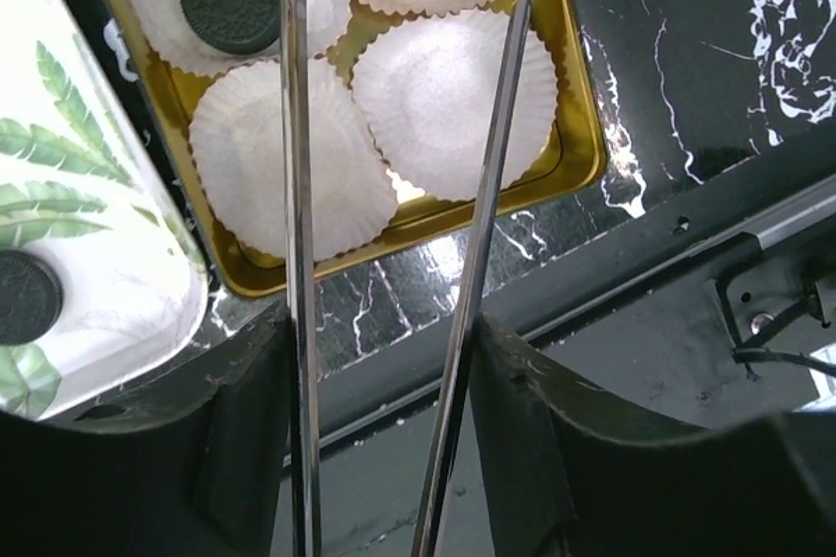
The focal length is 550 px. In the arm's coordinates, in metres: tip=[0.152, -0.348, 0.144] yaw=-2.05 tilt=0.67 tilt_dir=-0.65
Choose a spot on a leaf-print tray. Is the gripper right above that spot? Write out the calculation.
Leaf-print tray: at (50, 180)
Where the gripper would land: (357, 238)
Offset right in the picture ~ -0.139 m
Offset up in the picture ~ 0.026 m
Picture right, in the arm's axes = (cos(yaw), sin(yaw)) = (cos(-2.05), sin(-2.05)) = (-0.461, -0.887)
Picture up, in the arm's axes = (-sin(yaw), cos(yaw)) = (0.887, -0.461)
Move = offset right * picture right + offset up * picture up = -0.139 * (-0.461, -0.887) + 0.026 * (0.887, -0.461) = (0.087, 0.111) m
Target = tip + move = (0.152, -0.348) + (0.087, 0.111) = (0.239, -0.237) m
Length of the move = sqrt(0.087**2 + 0.111**2) = 0.141 m
Lined up (within 0.02 m)? 0.141 >= 0.02, so no
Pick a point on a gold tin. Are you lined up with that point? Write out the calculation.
Gold tin: at (571, 162)
Where the gripper would land: (357, 238)
Offset right in the picture ~ 0.099 m
Offset up in the picture ~ 0.036 m
Picture right, in the arm's axes = (cos(yaw), sin(yaw)) = (cos(-2.05), sin(-2.05)) = (-0.461, -0.887)
Picture up, in the arm's axes = (-sin(yaw), cos(yaw)) = (0.887, -0.461)
Move = offset right * picture right + offset up * picture up = 0.099 * (-0.461, -0.887) + 0.036 * (0.887, -0.461) = (-0.014, -0.104) m
Target = tip + move = (0.152, -0.348) + (-0.014, -0.104) = (0.138, -0.452) m
Length of the move = sqrt((-0.014)**2 + (-0.104)**2) = 0.105 m
Lined up (within 0.02 m)? 0.105 >= 0.02, so no
